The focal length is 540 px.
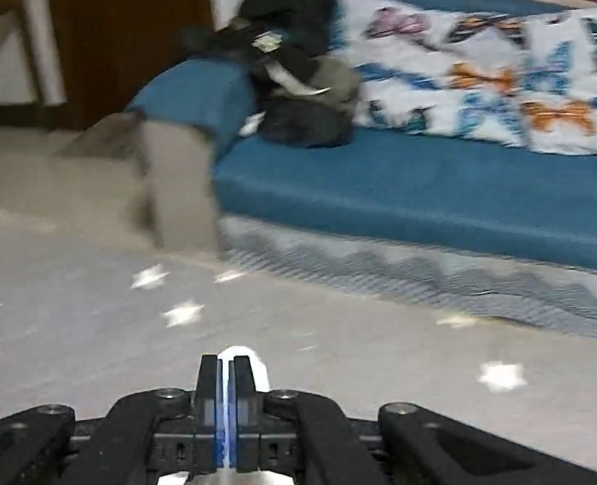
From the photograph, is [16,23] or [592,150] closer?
[592,150]

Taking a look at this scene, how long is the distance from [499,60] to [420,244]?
0.70 m

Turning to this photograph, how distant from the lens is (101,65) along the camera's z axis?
232.0 cm

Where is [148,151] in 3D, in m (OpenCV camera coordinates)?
(-0.351, -0.216, 1.223)

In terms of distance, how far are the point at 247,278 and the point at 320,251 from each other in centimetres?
80.4

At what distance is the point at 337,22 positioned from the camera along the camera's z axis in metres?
1.57

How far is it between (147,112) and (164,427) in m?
1.17

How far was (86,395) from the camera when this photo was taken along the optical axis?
0.29 metres

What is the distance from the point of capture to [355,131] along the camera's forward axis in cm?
141.2

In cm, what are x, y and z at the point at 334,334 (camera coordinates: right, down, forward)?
(2.3, 5.9, 34.1)

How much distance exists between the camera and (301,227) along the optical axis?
1173mm

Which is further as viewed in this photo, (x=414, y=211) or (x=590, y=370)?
(x=414, y=211)

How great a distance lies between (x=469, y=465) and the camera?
0.08 metres

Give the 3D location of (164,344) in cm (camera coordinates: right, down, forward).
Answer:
(-8.5, 6.6, 33.2)

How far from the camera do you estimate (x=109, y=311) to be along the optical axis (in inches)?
14.10

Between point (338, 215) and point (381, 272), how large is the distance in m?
0.16

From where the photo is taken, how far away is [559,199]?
1131 millimetres

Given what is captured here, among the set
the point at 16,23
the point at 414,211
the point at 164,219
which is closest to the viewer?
the point at 414,211

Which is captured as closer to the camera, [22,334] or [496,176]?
[22,334]

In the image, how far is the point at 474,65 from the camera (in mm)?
1444

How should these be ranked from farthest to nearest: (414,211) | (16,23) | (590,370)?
(16,23), (414,211), (590,370)

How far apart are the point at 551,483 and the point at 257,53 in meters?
1.37

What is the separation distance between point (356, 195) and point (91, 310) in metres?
0.83
